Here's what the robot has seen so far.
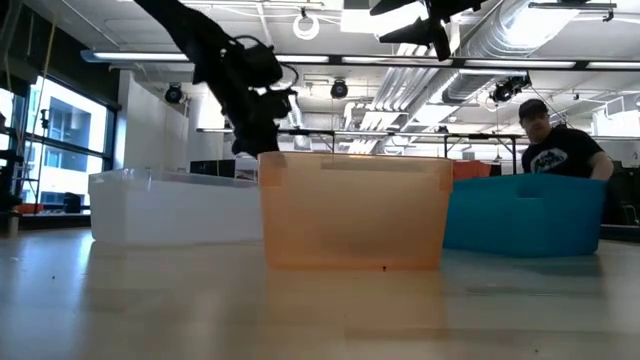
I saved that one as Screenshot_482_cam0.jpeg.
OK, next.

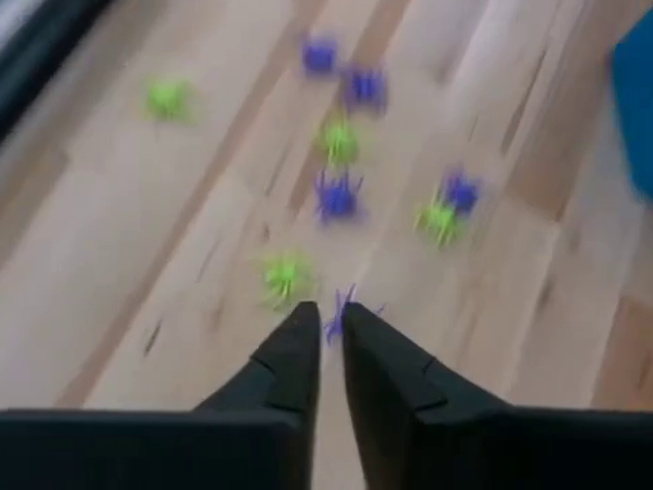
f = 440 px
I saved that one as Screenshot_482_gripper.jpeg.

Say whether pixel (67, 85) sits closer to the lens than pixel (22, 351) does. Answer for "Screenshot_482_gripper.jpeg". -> no
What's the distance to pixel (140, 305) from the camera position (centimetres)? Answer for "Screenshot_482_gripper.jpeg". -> 19.5 centimeters
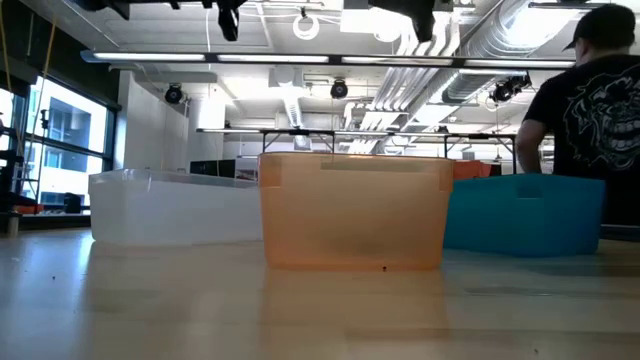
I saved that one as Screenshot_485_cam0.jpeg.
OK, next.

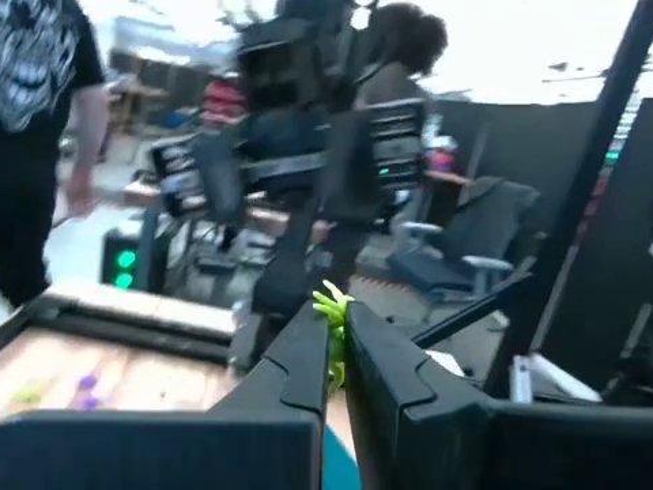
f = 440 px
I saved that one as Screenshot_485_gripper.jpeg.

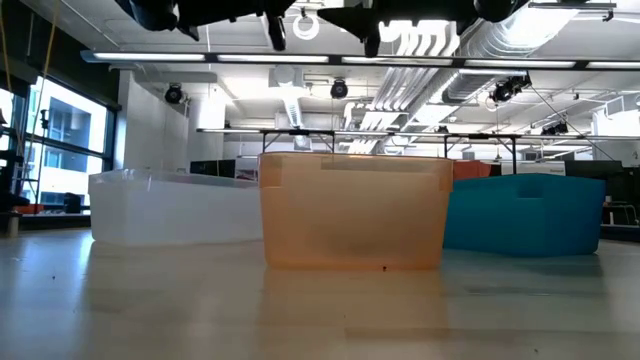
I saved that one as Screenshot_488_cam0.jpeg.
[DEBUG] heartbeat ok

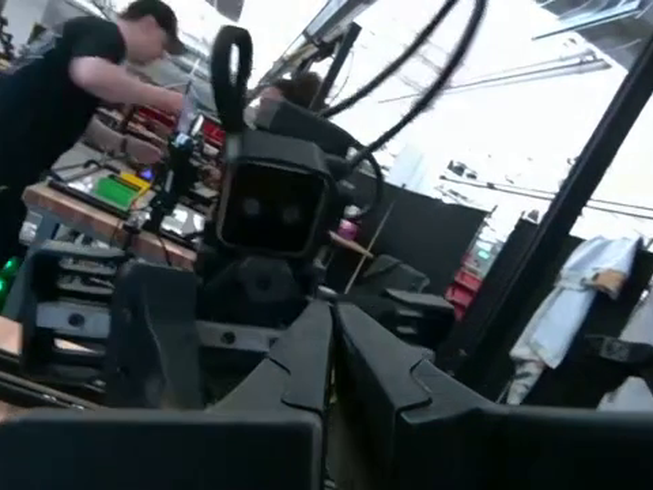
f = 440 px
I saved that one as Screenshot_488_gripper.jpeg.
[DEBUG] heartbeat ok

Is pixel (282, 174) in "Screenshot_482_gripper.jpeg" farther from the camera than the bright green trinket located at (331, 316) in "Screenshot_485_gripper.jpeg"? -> yes
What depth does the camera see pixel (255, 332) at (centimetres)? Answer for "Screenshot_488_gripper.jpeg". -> 19.1 centimeters
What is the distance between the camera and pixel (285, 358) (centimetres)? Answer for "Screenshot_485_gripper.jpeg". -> 7.3 centimeters
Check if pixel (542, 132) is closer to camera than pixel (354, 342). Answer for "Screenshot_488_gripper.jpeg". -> no
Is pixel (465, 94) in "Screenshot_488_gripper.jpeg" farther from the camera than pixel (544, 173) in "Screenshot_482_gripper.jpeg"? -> yes
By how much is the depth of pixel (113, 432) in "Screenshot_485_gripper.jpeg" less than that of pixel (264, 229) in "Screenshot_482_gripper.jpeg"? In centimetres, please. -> 18.4 centimeters
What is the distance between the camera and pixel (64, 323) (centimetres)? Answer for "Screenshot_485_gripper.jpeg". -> 63.4 centimeters
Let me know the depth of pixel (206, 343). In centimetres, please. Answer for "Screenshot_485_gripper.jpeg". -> 68.4 centimeters
